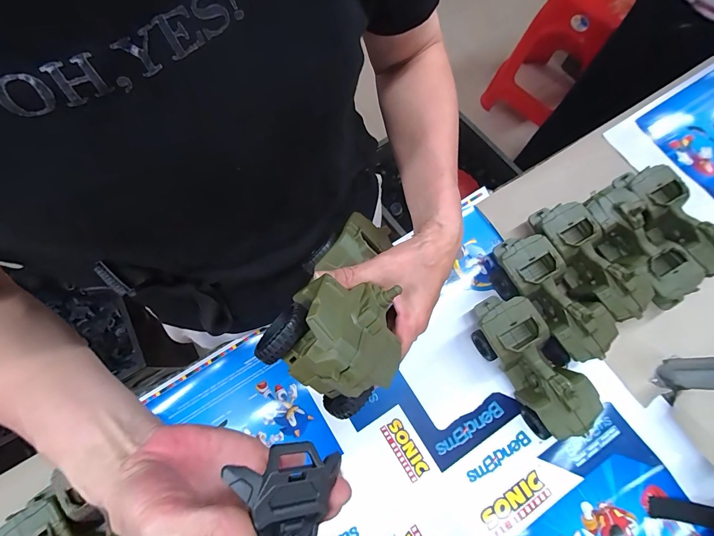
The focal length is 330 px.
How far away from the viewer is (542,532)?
426 mm

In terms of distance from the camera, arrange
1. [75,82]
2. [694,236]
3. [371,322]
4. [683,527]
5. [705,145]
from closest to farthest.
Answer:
1. [75,82]
2. [371,322]
3. [683,527]
4. [694,236]
5. [705,145]

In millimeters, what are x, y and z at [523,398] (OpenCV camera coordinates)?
(215, 169, 432)

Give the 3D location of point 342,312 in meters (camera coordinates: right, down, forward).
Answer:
(-0.010, 0.029, 0.217)

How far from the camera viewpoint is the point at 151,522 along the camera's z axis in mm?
168

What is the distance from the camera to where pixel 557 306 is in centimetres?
45.0

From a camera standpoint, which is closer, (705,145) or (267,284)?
(267,284)

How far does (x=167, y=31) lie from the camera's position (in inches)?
5.35

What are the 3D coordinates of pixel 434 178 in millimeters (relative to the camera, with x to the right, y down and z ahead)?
(68, -79, 295)

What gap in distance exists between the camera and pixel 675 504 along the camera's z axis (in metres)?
0.430

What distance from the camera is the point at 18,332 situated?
249 millimetres

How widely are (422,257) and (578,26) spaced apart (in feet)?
4.085

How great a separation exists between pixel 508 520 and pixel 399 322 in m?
0.365

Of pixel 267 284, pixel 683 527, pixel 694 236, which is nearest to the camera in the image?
pixel 267 284

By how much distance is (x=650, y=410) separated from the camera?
465 millimetres

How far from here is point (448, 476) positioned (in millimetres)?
442

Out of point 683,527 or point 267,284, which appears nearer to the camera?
point 267,284

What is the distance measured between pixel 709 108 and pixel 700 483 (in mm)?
661

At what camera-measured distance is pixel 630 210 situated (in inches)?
18.74

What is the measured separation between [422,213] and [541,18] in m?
1.309

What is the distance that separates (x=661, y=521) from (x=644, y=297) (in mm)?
283

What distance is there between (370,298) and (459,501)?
36.9cm

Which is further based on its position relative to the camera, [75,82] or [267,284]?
[267,284]
